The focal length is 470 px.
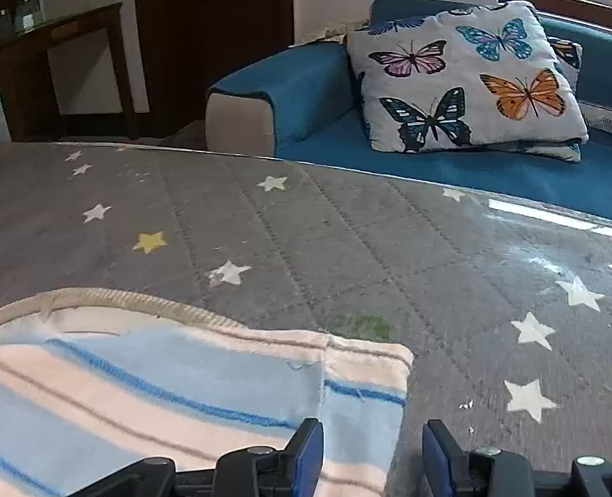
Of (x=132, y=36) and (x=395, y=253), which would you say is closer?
(x=395, y=253)

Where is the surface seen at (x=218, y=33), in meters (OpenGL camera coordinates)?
(-0.444, 1.042, -2.088)

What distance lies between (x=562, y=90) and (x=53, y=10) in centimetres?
258.3

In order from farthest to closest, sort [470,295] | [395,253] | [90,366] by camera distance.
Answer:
[395,253] > [470,295] > [90,366]

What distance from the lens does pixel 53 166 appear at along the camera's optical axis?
45.8 cm

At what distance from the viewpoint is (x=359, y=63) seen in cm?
131.2

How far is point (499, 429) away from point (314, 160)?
40.06 inches

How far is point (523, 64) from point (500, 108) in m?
0.164

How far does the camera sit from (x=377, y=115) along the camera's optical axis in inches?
47.61

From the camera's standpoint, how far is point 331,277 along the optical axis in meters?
0.265

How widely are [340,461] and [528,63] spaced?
4.202 feet

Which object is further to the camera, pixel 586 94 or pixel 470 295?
pixel 586 94

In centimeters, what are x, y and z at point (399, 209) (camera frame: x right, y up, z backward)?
(6.4, 2.8, -32.2)

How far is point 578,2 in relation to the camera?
4.706 feet

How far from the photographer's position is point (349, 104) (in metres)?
1.410

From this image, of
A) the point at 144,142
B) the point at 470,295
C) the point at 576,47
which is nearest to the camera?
the point at 470,295

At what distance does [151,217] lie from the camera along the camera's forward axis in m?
0.339

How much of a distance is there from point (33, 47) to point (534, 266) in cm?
211.4

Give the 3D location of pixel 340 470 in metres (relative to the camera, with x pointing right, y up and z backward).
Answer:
(0.011, -0.083, -0.162)

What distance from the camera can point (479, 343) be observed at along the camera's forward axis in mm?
215

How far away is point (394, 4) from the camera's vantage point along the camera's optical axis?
1485mm

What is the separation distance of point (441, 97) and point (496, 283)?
3.386 ft

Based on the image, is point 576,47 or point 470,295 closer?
point 470,295
